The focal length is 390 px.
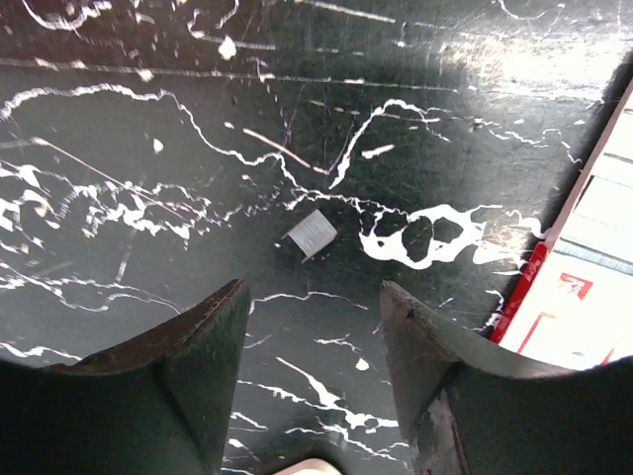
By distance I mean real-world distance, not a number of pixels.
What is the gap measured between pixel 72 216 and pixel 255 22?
12.4cm

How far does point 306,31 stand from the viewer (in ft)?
0.424

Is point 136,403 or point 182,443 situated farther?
point 182,443

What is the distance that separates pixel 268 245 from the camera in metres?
0.160

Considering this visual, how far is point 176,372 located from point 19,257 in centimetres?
17.8

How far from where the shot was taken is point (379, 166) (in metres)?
0.138

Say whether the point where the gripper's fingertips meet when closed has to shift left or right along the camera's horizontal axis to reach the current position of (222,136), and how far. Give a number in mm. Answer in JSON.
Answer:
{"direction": "left", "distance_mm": 35}

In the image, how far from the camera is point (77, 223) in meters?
0.182

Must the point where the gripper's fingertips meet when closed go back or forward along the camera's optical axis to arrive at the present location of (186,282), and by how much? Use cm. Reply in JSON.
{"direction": "forward", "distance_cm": 2.8}

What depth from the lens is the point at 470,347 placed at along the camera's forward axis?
85 mm

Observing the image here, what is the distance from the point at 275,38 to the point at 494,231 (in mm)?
102

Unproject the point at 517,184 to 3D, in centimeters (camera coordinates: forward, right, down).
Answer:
(12.8, 6.7, -1.9)

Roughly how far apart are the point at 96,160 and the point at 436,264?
0.150m

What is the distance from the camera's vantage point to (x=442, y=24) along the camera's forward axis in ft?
0.390

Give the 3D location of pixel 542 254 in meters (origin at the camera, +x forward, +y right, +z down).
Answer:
(0.129, 0.076, 0.005)

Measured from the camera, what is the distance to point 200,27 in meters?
0.137

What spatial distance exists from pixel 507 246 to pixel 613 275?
32 millimetres

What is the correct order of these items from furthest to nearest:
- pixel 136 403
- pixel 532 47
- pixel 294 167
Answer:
pixel 294 167
pixel 532 47
pixel 136 403

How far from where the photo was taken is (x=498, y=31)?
0.116 m

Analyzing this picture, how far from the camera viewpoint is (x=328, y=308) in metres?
0.162

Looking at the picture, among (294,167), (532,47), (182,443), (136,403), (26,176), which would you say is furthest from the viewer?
(26,176)

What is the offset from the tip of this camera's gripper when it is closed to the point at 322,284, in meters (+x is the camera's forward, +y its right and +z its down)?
(0.010, 0.004, -0.001)

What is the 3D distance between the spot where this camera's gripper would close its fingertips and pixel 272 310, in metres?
0.030

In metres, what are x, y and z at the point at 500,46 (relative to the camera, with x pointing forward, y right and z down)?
(0.117, 0.056, -0.060)

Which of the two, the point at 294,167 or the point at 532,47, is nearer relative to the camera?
the point at 532,47

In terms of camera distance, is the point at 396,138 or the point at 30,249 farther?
the point at 30,249
